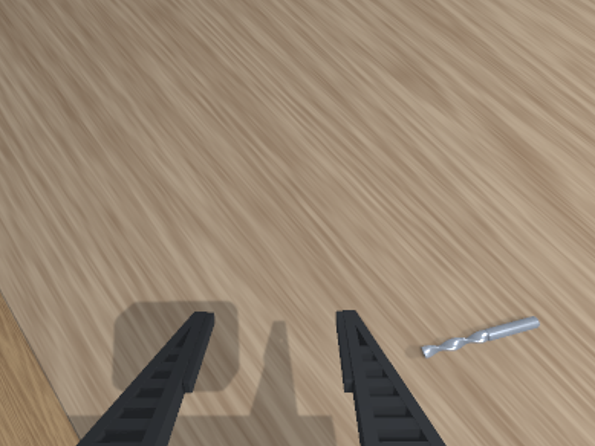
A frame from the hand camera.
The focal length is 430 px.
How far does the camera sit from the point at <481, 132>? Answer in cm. approximately 31.7 centimeters
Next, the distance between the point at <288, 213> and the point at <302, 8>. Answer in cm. approximately 19.1 centimeters
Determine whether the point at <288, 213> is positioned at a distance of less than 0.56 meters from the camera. yes
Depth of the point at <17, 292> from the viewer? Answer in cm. approximately 29.2 centimeters
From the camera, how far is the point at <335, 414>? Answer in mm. approximately 256 millimeters
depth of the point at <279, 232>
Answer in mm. approximately 297 millimeters
